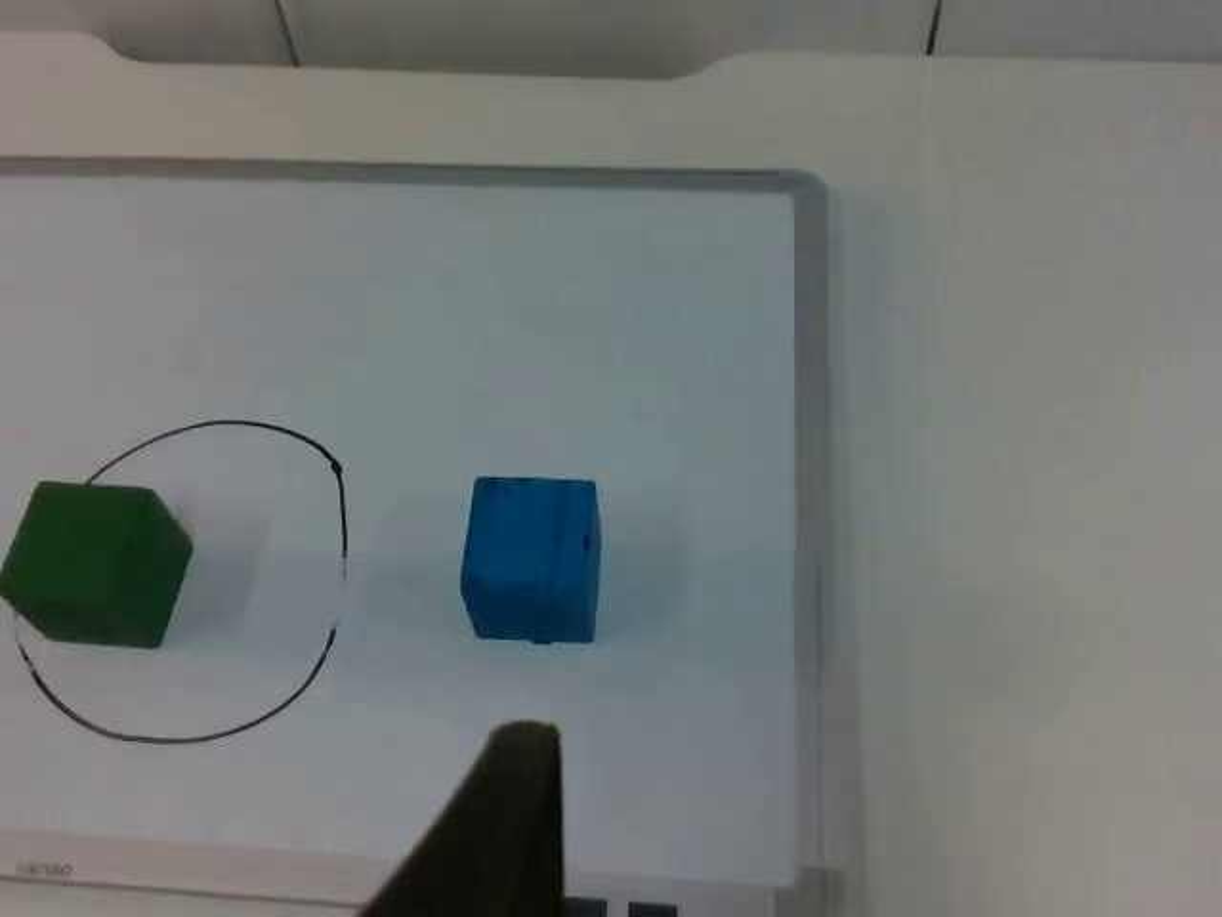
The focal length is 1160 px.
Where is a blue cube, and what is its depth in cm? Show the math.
Location: (531, 556)
Opposite edges: (528, 640), (533, 478)
Size in pixels = sqrt((533 - 528)**2 + (640 - 478)**2) = 162 px
True size ~ 6.7 cm
Distance = focal length * true size / size in pixels = 1160 * 6.7 / 162 = 48.0 cm
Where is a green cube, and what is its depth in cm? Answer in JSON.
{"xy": [94, 564], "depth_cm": 45.5}
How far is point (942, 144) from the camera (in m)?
0.630
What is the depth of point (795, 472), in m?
0.516
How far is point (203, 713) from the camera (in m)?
0.472
